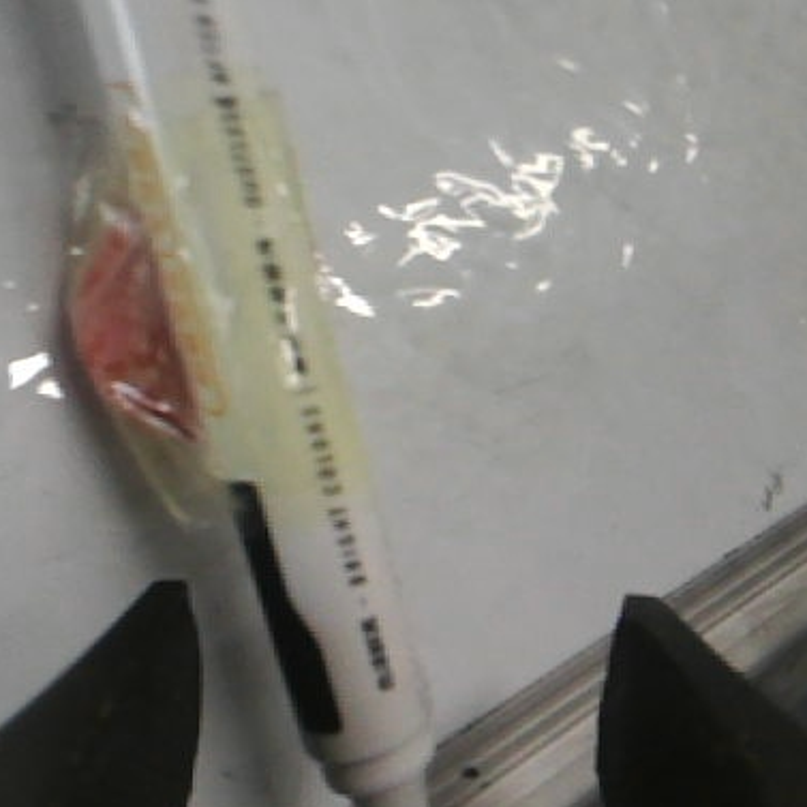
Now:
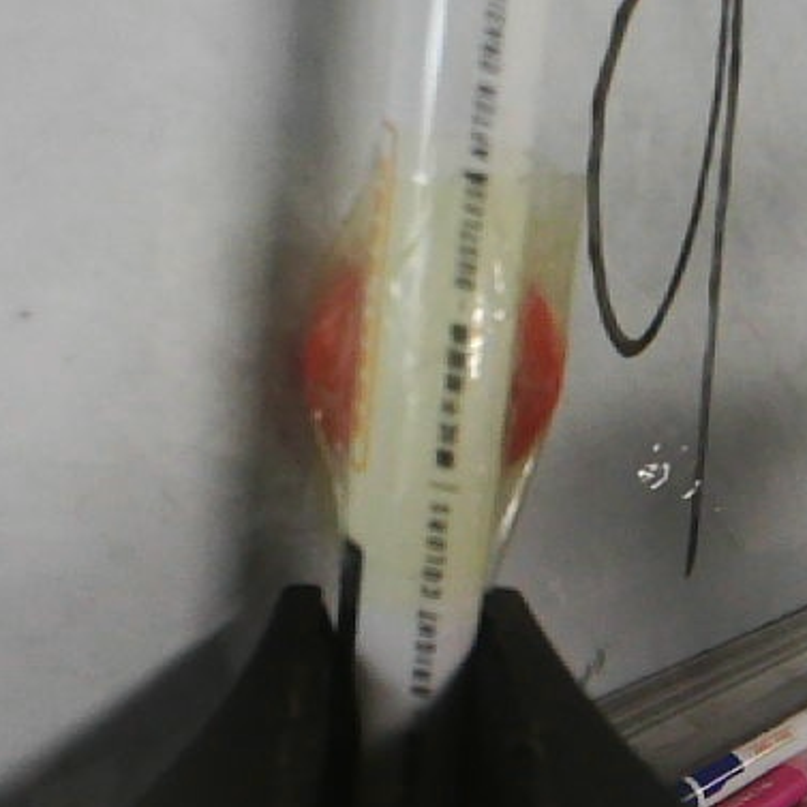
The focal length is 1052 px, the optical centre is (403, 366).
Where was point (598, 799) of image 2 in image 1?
on the gripper
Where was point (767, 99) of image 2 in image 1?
out of view
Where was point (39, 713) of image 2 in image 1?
hidden
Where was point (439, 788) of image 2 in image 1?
moved
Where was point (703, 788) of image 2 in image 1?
out of view
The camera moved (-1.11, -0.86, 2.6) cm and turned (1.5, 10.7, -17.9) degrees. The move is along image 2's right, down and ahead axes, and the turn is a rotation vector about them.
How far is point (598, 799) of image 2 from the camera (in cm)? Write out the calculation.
In image 1: it moves with the camera, so can't triangulate
Estimated depth ≈ 7.5 cm
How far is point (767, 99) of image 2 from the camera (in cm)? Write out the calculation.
In image 1: out of view, so can't triangulate
Estimated depth ≈ 18.1 cm
